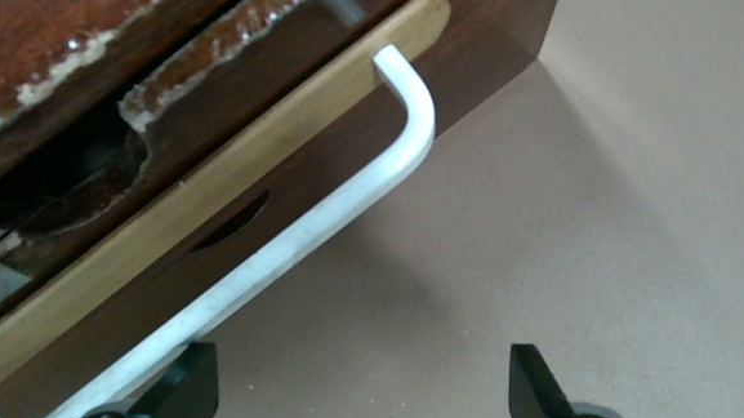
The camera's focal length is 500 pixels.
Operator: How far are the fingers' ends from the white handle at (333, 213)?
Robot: 6.4cm.
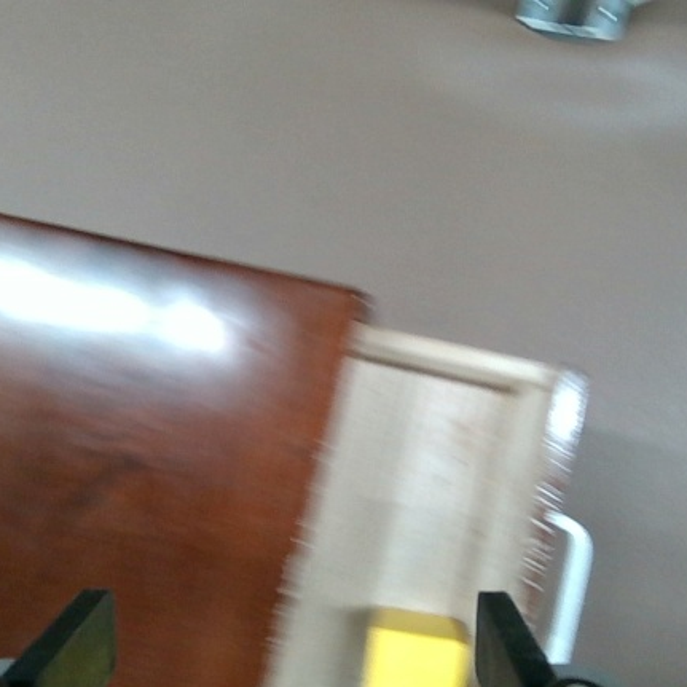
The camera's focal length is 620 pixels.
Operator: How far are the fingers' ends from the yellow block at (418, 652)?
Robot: 21.0cm.
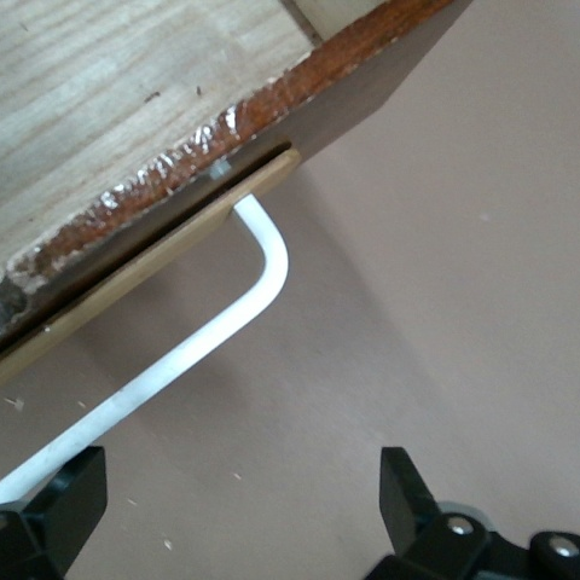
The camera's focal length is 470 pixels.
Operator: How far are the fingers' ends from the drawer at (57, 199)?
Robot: 15.1cm.
